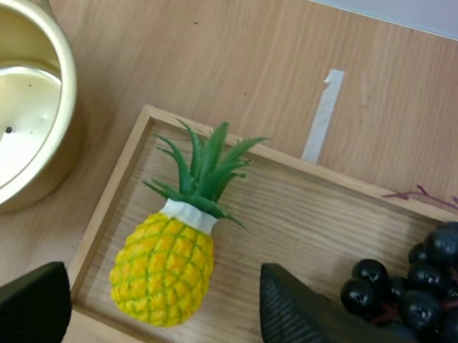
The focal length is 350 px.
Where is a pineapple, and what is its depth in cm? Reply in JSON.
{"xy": [160, 273], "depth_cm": 18.8}
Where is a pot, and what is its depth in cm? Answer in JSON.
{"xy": [0, 134], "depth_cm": 28.4}
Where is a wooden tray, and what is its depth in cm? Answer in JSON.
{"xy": [314, 220], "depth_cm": 24.4}
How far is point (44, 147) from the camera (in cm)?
20.3
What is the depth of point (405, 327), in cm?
18.1
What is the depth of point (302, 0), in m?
0.294
